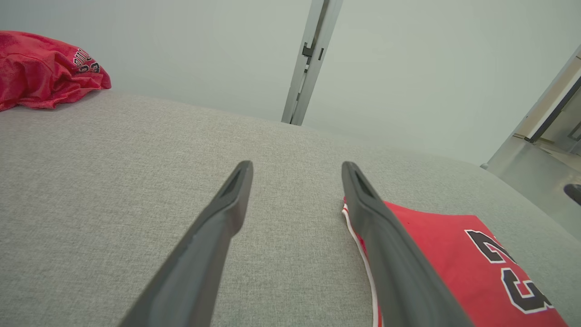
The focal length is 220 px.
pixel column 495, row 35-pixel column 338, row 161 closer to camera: pixel column 338, row 161
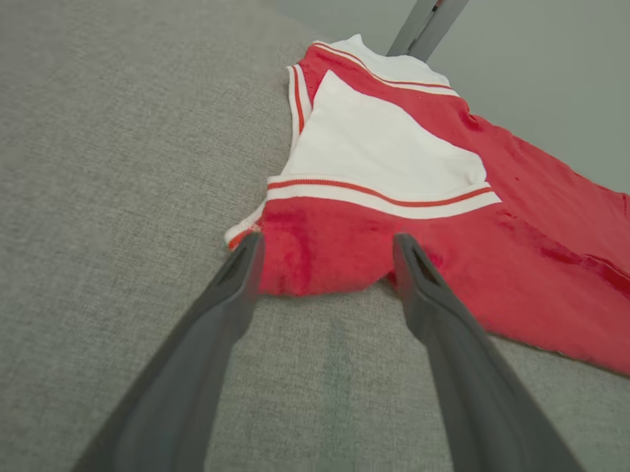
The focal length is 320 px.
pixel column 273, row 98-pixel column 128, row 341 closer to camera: pixel column 128, row 341
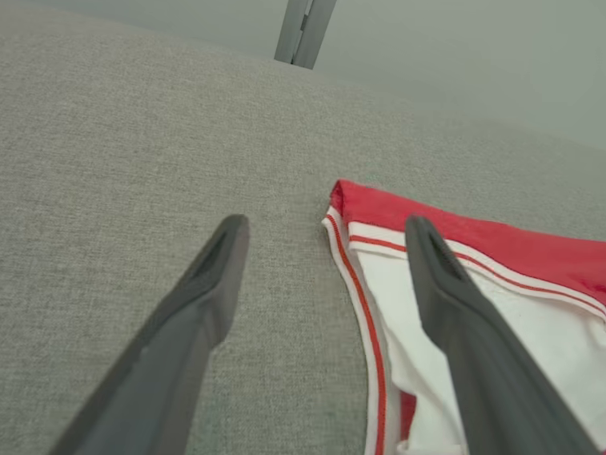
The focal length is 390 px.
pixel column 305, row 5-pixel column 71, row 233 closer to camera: pixel column 71, row 233
